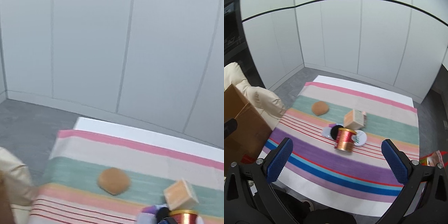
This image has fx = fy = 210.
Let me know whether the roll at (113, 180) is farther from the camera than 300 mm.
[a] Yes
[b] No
a
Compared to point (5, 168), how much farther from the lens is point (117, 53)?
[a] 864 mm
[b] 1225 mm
a
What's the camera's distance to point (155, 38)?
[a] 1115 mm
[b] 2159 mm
a
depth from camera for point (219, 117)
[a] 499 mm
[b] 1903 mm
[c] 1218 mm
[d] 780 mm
c
